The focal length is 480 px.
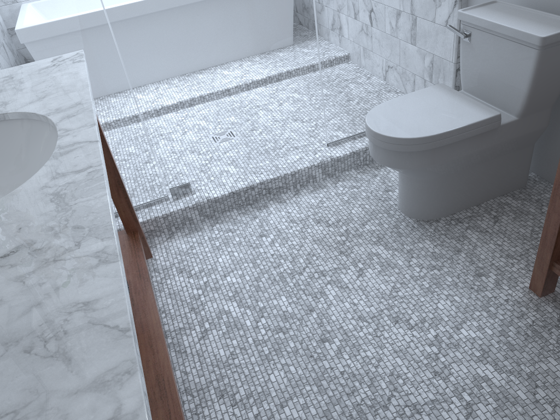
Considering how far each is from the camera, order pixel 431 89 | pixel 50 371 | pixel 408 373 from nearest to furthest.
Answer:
pixel 50 371 < pixel 408 373 < pixel 431 89

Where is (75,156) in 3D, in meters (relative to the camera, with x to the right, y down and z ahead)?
(-0.45, -0.12, 1.06)

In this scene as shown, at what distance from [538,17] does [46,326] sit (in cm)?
190

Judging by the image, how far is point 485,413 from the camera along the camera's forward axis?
53.9 inches

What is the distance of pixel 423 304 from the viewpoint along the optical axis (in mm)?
1709

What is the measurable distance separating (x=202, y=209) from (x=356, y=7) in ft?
11.3

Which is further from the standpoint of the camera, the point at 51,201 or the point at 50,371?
the point at 51,201

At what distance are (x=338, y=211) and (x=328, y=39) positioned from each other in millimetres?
3526

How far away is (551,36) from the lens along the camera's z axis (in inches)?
63.6

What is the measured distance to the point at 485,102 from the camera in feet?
6.50

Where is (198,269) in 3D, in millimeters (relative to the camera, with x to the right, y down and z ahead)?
(-340, 247, 2019)

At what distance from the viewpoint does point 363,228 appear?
6.83ft

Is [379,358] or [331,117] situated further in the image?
[331,117]

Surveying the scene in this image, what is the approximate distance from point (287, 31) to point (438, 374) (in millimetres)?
4304

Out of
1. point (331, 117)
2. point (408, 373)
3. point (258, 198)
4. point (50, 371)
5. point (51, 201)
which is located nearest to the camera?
point (50, 371)

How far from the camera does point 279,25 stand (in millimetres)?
5004

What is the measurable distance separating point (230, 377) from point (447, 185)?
1.13 meters

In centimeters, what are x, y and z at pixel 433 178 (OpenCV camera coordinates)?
(61, -13, 193)

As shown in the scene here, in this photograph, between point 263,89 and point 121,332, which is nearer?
point 121,332

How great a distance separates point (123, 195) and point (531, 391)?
1550 millimetres

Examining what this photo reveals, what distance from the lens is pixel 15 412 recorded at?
1.84 ft

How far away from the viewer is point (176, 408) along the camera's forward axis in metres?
1.33

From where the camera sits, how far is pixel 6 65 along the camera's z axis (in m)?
4.78
